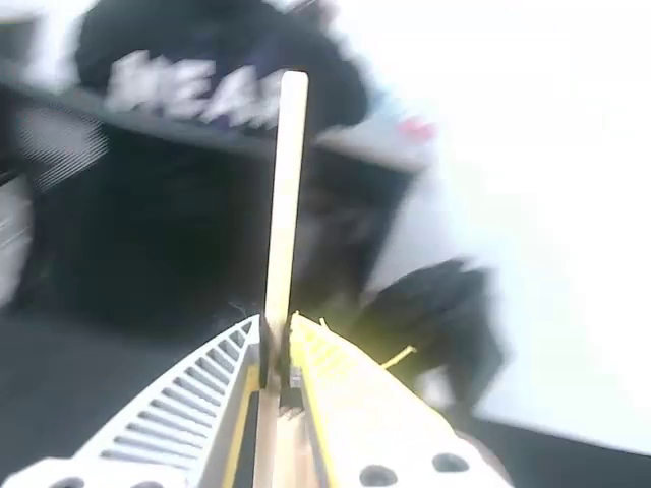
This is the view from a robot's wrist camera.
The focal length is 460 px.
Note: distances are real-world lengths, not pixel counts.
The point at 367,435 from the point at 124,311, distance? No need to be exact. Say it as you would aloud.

sixty-two centimetres

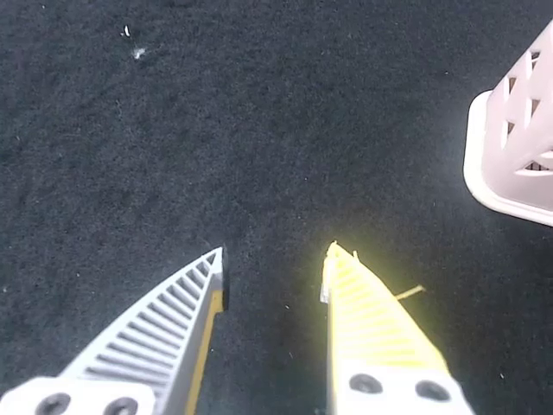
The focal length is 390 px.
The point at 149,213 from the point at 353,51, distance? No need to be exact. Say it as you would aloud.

sixteen centimetres

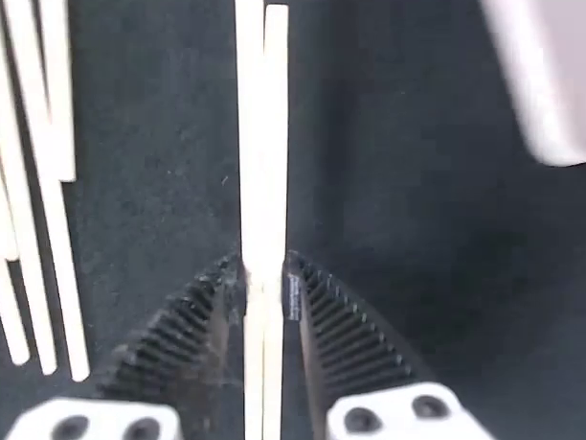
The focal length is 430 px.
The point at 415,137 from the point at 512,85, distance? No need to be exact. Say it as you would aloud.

four centimetres

